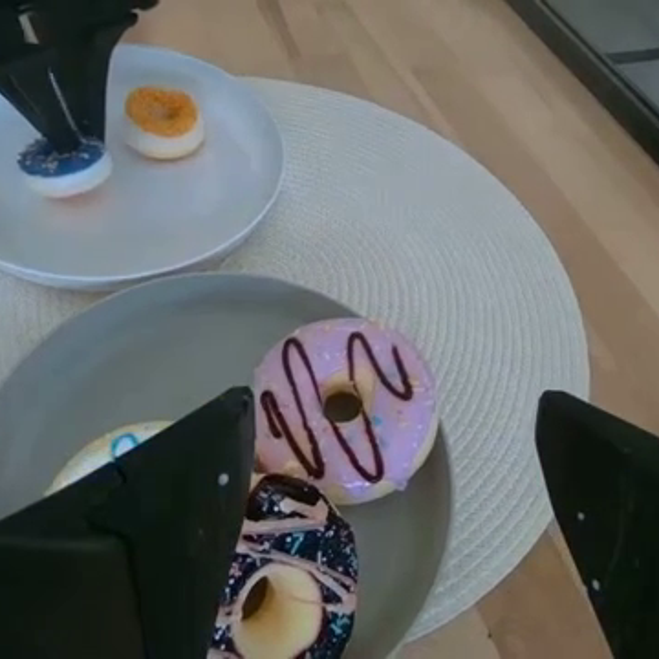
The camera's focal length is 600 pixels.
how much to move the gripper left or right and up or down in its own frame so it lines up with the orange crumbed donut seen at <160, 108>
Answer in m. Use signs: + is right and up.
-0.122, 0.055
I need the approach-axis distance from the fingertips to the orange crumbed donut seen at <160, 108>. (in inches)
11.0
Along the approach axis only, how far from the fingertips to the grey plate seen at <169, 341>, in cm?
16.5
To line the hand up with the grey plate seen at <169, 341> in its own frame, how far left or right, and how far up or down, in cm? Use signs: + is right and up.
-9.4, -4.8
